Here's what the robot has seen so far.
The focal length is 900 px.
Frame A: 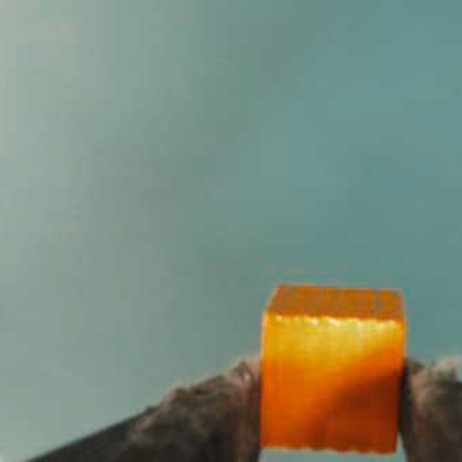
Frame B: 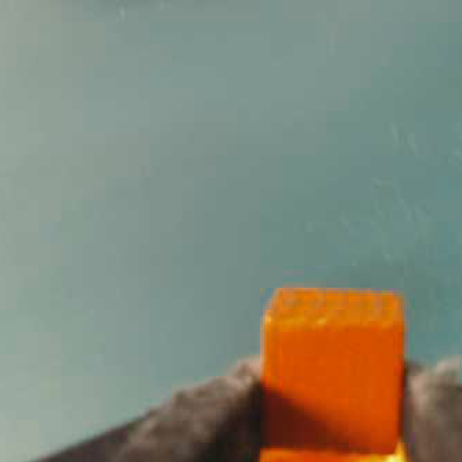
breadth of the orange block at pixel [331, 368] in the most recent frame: 2.1 cm
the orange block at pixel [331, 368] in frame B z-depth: 13.7 cm
